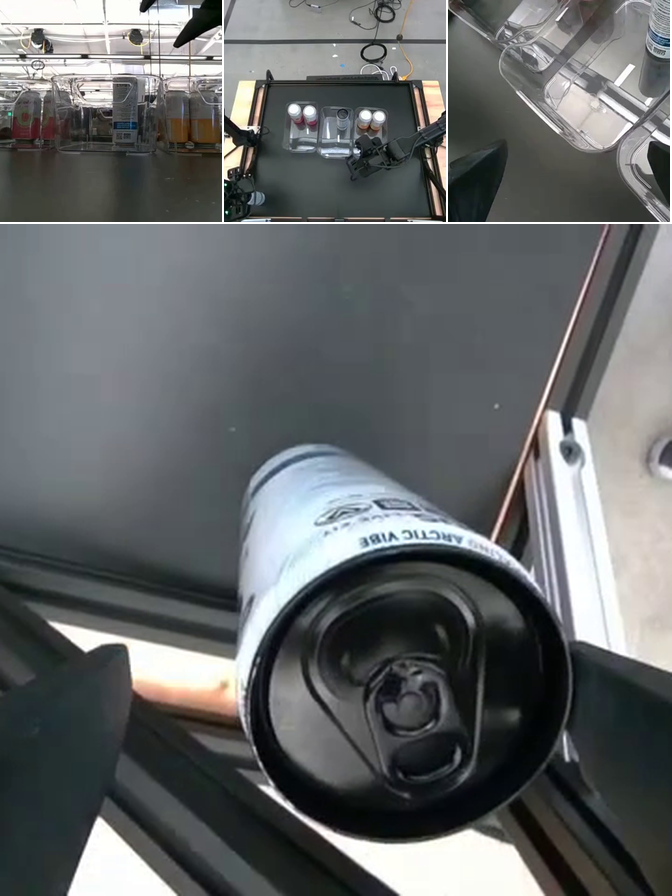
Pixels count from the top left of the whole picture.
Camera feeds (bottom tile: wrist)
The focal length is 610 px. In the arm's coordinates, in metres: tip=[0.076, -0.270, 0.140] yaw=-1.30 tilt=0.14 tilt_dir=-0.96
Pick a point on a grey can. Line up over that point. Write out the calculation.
Grey can: pixel (402, 682)
Where the gripper would land: (341, 672)
Offset right in the picture ≈ 0.008 m
Offset up in the picture ≈ 0.003 m
Picture right, in the arm's axes = (cos(yaw), sin(yaw)) = (cos(-1.30), sin(-1.30)) = (0.267, -0.964)
Picture up, in the arm's axes = (-sin(yaw), cos(yaw)) = (0.964, 0.267)
Move = offset right × picture right + offset up × picture up = 0.008 × (0.267, -0.964) + 0.003 × (0.964, 0.267) = (0.005, -0.007) m
Goal = tip + move = (0.076, -0.270) + (0.005, -0.007) = (0.081, -0.277) m
Length of the move = √(0.005² + (-0.007)²) = 0.009 m
Lined up before moving (within 0.02 m)? 0.009 < 0.02, so yes
